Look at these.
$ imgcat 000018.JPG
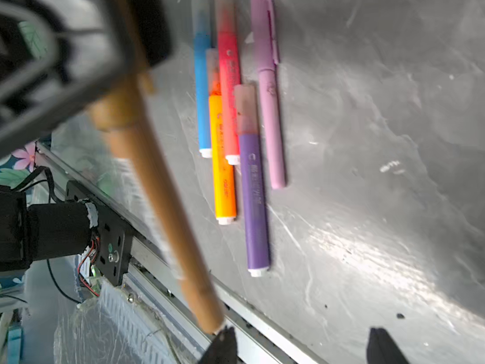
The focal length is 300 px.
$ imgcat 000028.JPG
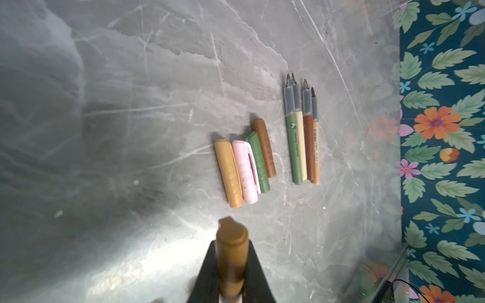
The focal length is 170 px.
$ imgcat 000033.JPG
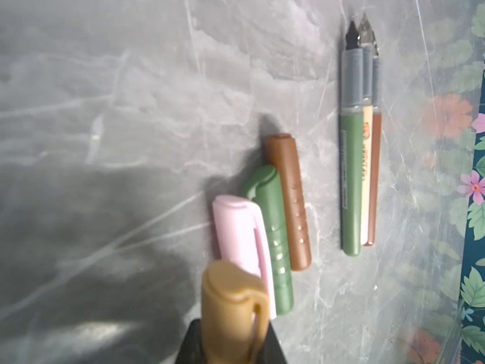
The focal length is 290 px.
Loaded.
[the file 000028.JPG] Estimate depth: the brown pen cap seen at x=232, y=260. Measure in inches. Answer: 2.5 inches
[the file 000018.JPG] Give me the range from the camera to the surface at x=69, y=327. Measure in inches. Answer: 20.0 inches
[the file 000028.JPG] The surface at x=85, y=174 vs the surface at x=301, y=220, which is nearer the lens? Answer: The surface at x=85, y=174
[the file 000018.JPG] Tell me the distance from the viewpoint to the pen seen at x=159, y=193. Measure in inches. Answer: 3.5 inches
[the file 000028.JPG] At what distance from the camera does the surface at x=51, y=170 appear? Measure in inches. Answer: 3.6 inches
